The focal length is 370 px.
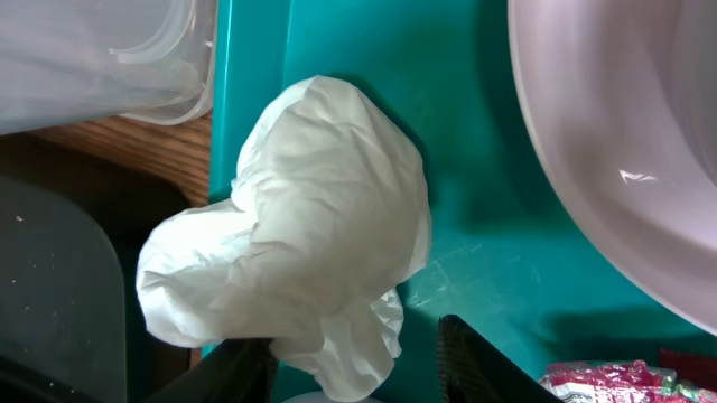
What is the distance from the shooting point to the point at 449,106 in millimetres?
111

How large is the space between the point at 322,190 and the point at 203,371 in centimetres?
4.4

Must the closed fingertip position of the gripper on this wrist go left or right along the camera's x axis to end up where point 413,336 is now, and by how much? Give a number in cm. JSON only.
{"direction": "right", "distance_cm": 2.2}

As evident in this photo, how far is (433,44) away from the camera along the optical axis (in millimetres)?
107

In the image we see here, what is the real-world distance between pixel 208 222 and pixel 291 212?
2.4cm

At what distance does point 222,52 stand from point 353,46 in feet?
0.132

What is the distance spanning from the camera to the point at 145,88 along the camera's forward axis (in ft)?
0.418

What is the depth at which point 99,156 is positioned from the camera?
157 millimetres

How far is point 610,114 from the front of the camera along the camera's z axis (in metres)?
0.090

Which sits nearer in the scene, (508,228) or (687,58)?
(687,58)

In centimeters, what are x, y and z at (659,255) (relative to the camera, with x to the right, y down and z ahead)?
(7.7, 1.4, 9.2)

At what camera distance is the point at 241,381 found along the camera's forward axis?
69 millimetres

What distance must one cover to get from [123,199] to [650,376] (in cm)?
17.3

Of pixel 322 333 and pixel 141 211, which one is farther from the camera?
pixel 141 211

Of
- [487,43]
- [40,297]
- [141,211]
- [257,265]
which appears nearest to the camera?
[257,265]

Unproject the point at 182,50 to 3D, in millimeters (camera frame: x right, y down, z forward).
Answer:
(-61, -52, 123)

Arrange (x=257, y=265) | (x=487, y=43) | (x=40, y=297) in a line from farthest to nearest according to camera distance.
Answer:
(x=40, y=297) → (x=487, y=43) → (x=257, y=265)

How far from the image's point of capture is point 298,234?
82 mm

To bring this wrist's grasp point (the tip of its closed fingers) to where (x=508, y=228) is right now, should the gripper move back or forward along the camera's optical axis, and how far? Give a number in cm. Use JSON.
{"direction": "forward", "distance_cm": 2.2}

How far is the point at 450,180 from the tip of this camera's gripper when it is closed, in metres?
0.055

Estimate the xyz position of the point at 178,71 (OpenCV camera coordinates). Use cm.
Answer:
(-6.3, -4.6, 12.6)

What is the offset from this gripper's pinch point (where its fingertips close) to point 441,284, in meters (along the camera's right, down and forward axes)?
(0.030, -0.005, 0.034)

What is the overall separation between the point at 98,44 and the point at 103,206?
0.055 m

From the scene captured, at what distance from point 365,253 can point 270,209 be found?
2.5 cm

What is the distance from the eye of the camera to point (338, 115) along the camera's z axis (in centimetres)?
9.9

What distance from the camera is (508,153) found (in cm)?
11.0

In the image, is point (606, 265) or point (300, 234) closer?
point (300, 234)
